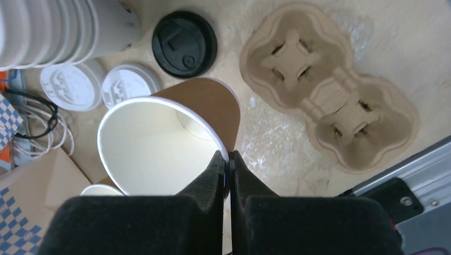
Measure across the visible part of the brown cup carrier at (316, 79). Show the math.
Actual span ≈ 21.4 cm
Edge pixels: (261, 24), (394, 157)
Span in pixels = sqrt((394 - 261)^2 + (157 - 24)^2) = 188 px
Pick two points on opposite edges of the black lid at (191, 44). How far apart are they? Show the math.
Actual span ≈ 8.4 cm
Edge pixels: (152, 44), (216, 44)
Span in pixels = 216 - 152 = 64 px
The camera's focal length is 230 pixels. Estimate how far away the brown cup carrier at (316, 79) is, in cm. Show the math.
Distance from the camera = focal length * actual span / span in pixels = 230 * 21.4 / 188 = 26.2 cm
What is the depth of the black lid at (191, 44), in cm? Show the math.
Distance from the camera = focal length * actual span / span in pixels = 230 * 8.4 / 64 = 30.2 cm
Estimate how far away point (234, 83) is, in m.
0.333
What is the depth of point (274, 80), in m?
0.279
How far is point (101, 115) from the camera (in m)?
0.386
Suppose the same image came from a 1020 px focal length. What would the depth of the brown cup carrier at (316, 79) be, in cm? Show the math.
Distance from the camera = focal length * actual span / span in pixels = 1020 * 21.4 / 188 = 116.1 cm
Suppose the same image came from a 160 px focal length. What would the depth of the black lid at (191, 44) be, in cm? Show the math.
Distance from the camera = focal length * actual span / span in pixels = 160 * 8.4 / 64 = 21.0 cm
